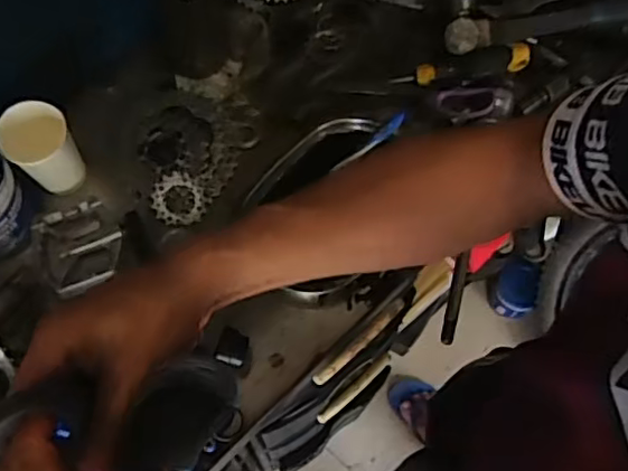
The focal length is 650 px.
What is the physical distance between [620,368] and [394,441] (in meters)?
1.191

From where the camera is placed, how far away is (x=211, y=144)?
0.713m

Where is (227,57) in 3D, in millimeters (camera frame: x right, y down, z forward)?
(-107, -215, 810)

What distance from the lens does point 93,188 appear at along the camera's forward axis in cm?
70.7

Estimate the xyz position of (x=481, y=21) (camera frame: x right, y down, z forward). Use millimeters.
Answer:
(178, -227, 738)

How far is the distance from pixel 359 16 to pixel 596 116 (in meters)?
0.505

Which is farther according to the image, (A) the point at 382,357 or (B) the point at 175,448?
(A) the point at 382,357

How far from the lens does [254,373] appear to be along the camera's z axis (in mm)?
618

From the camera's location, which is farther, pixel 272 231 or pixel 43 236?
pixel 43 236

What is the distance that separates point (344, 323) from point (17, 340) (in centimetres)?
33.6

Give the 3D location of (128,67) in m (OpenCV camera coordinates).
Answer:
(-0.219, -0.195, 0.767)

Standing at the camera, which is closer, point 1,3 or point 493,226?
point 493,226

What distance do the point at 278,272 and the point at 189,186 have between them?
0.324m

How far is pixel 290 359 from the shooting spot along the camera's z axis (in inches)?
24.88

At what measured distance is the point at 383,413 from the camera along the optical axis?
142.1cm

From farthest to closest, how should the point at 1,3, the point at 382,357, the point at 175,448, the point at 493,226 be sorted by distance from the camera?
the point at 382,357 > the point at 1,3 > the point at 493,226 > the point at 175,448

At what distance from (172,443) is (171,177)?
41.9cm

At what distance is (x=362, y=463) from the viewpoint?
54.94 inches

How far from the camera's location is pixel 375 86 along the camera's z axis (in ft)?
2.508

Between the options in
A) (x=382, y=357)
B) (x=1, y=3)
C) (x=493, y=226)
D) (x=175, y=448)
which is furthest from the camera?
(x=382, y=357)

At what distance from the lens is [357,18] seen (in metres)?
0.819

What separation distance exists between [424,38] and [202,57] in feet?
0.864

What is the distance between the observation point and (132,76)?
2.532ft
